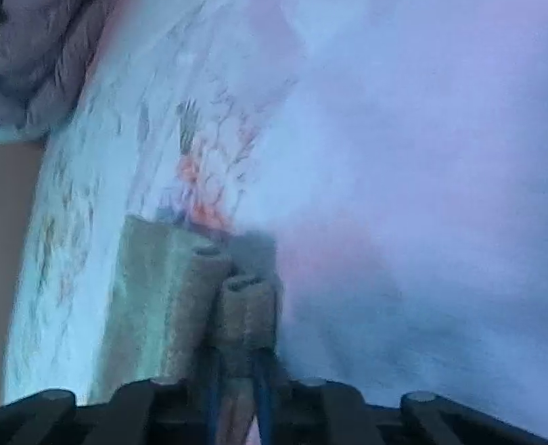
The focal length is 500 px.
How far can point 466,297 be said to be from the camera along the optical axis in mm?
102

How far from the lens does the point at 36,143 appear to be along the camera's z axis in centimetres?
168.8

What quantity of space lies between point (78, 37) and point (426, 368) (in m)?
0.868

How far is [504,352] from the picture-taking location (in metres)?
0.092

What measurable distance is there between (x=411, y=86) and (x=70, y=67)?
0.812 meters

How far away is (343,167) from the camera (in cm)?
14.7

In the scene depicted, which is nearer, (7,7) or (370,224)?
(370,224)

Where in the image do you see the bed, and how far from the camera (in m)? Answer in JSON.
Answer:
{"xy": [517, 54], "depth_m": 0.102}

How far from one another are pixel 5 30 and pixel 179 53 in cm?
63.1

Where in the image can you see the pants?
(172,304)

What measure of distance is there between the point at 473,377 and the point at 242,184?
124mm

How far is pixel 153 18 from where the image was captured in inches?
16.86

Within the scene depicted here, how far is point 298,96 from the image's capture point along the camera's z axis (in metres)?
0.179

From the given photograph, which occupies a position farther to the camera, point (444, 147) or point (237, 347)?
point (237, 347)

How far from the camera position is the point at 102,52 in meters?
0.689

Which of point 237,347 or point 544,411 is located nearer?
point 544,411

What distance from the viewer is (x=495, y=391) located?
9.1 cm

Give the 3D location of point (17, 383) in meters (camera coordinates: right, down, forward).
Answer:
(-0.484, 0.303, 0.834)

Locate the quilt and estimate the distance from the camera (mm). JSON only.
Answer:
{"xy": [16, 13], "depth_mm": 759}

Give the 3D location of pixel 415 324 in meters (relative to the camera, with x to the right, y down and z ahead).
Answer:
(0.033, 0.023, 0.111)
